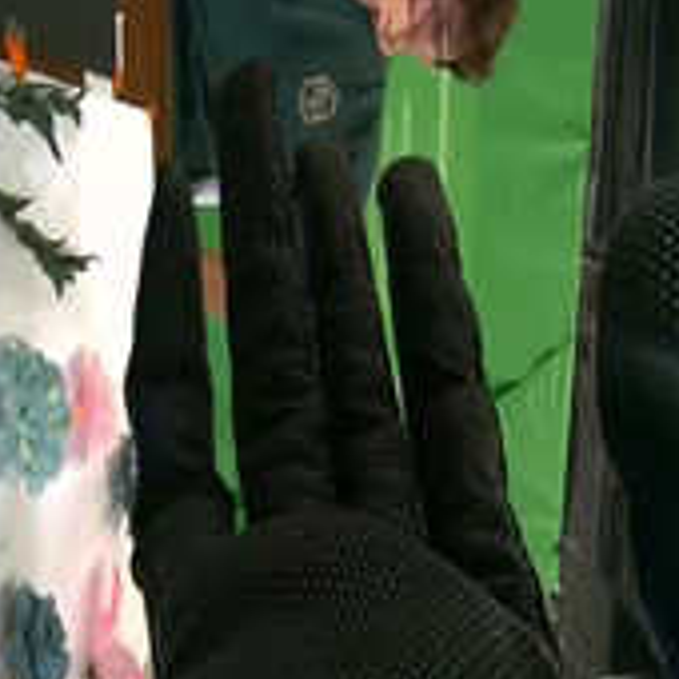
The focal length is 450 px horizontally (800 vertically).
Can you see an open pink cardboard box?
No.
From where the camera stands, is the spot at pixel (5, 465) or the spot at pixel (597, 501) closer?
The spot at pixel (5, 465).
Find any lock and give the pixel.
No lock in this image.
Locate a blue flower with one point.
(33, 649)
The teal flower at (29, 413) and the spot at pixel (525, 273): distance?
Approximately 5 ft.
